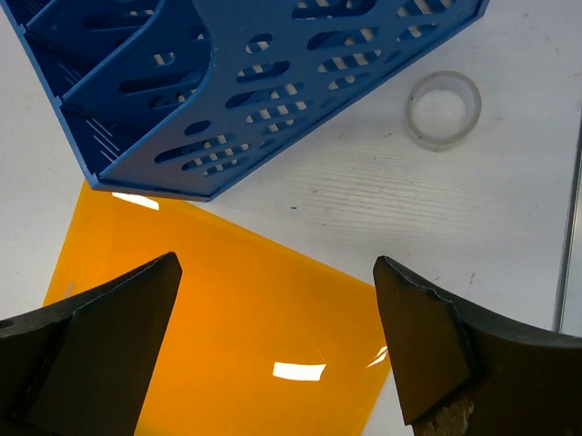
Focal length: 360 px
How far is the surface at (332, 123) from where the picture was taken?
Approximately 27.9 cm.
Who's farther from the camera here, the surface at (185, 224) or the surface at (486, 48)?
Farther: the surface at (185, 224)
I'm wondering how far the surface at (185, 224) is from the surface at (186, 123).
Roughly 14.1 cm.
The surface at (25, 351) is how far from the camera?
6.4 cm, roughly.
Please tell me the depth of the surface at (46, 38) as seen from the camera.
It's roughly 21.1 cm from the lens.
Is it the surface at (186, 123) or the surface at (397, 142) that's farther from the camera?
My answer is the surface at (397, 142).
